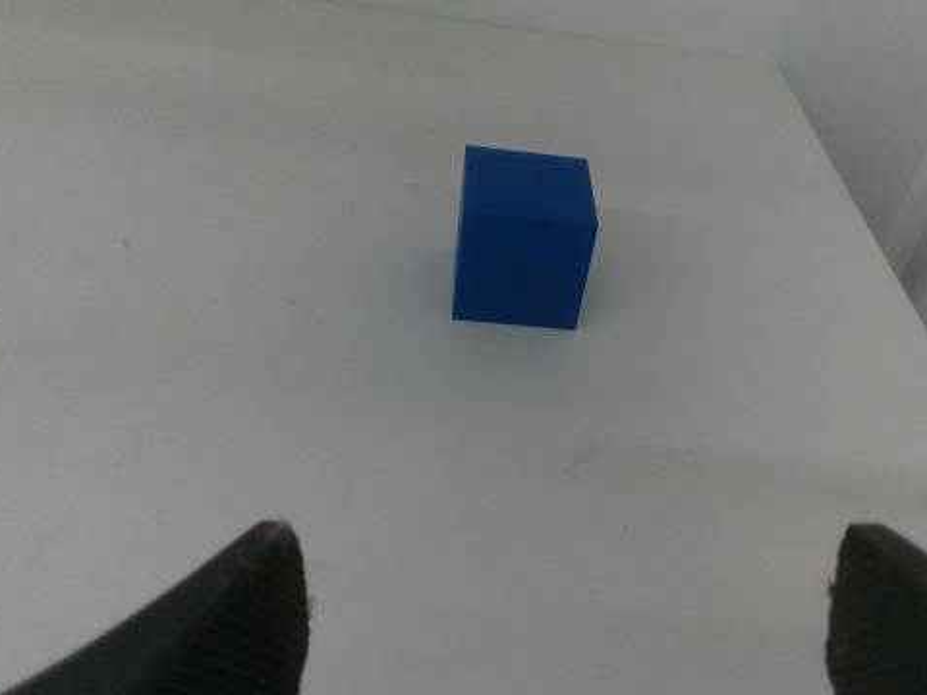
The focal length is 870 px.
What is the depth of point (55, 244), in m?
0.334
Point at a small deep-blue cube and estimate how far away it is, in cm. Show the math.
Location: (524, 238)
Endpoints: (519, 325), (534, 152)
Size in pixels = sqrt((534 - 519)^2 + (325 - 152)^2) = 174 px
Real size: about 7.0 cm
Distance = focal length * real size / size in pixels = 870 * 7.0 / 174 = 35.0 cm
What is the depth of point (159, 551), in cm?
24.5
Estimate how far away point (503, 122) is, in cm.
48.5
